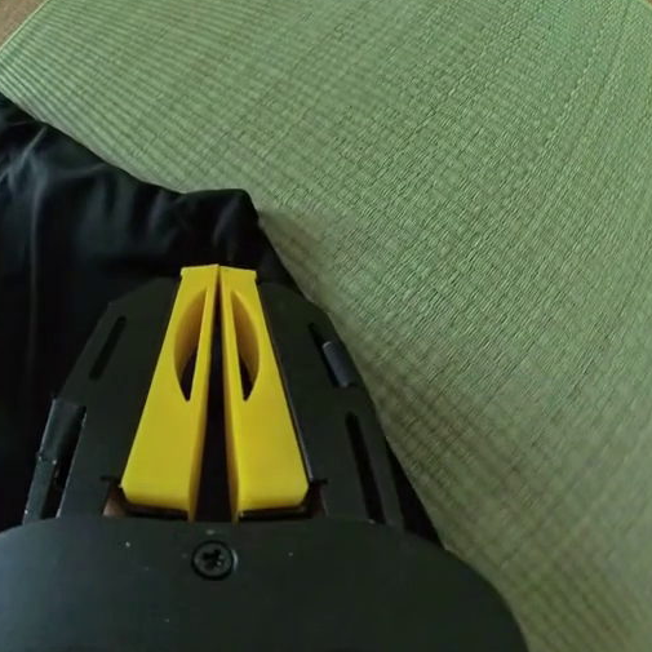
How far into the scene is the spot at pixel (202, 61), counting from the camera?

29.3cm

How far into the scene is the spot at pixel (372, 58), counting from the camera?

27.4cm

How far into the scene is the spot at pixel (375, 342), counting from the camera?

24.4cm

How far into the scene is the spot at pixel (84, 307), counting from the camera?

25.5cm

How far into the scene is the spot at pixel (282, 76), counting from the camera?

28.0cm

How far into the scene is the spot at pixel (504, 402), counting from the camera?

23.1cm

